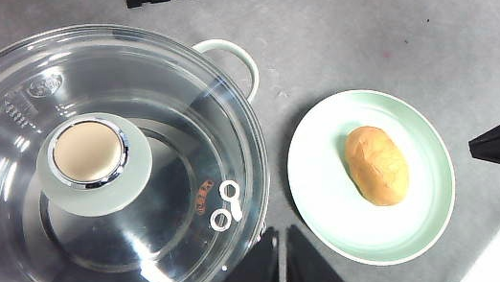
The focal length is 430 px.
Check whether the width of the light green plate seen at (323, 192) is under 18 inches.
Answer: yes
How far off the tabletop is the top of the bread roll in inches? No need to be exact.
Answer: about 2 inches
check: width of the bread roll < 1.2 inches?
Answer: no
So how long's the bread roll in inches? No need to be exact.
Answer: about 4 inches
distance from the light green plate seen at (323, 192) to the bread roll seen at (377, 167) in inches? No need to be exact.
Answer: about 3 inches
